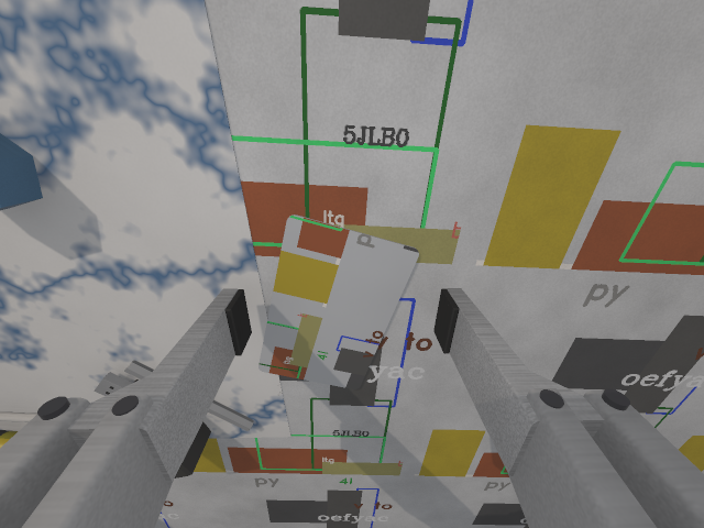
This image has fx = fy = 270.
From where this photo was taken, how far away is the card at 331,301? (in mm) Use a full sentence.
The depth of the card at 331,301 is 120 millimeters.

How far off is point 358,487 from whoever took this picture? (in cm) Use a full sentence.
The distance from the camera to point 358,487 is 19 centimeters.

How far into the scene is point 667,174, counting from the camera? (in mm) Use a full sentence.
From the lens, point 667,174 is about 98 millimeters away.

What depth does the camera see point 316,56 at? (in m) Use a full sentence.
Relative to the camera, point 316,56 sits at a depth of 0.08 meters.

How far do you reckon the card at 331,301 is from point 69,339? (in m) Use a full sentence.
The Euclidean distance from the card at 331,301 to point 69,339 measures 0.13 meters.

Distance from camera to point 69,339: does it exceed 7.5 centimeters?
Yes.

